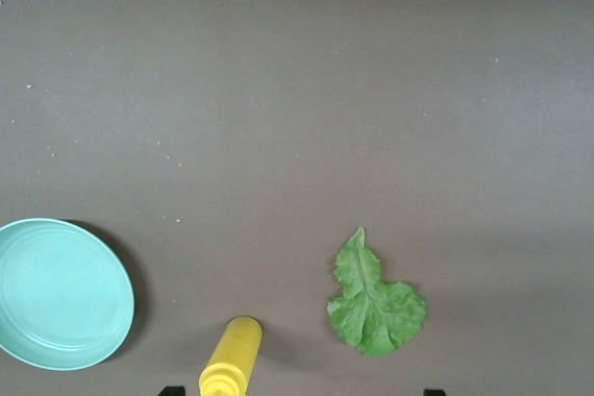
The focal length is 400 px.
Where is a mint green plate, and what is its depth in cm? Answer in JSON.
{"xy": [65, 286], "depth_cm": 51.5}
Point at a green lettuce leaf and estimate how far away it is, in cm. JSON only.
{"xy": [377, 315], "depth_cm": 52.5}
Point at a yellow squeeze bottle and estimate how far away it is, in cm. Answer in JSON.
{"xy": [224, 377], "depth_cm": 37.5}
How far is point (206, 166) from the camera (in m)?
0.490
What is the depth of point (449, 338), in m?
0.549
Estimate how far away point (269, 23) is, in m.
0.457
